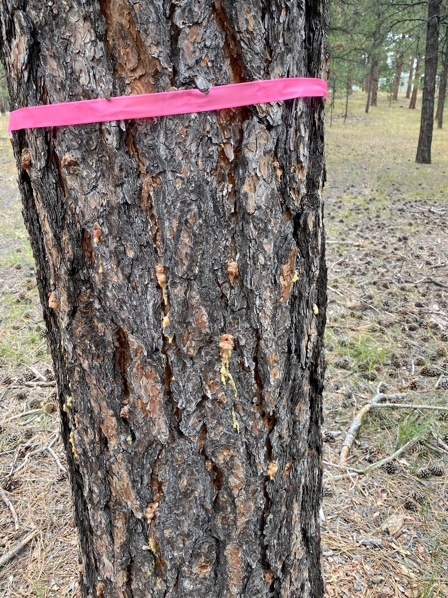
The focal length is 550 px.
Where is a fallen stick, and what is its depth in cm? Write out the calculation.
Position in the image: (359, 420)
Endpoints: (339, 463), (383, 383)
Apparent size = √((383 - 339)² + (463 - 383)²) = 91 px
True size ≈ 28.3 cm
Distance = focal length × true size / apparent size = 550 × 28.3 / 91 = 171.0 cm
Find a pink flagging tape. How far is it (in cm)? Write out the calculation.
Position in the image: (165, 103)
Endpoints: (10, 120), (325, 84)
Apparent size = √((325 - 10)² + (120 - 84)²) = 317 px
True size ≈ 44.5 cm
Distance = focal length × true size / apparent size = 550 × 44.5 / 317 = 77.2 cm
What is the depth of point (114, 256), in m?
0.81
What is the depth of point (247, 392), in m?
0.87
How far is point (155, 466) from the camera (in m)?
0.88
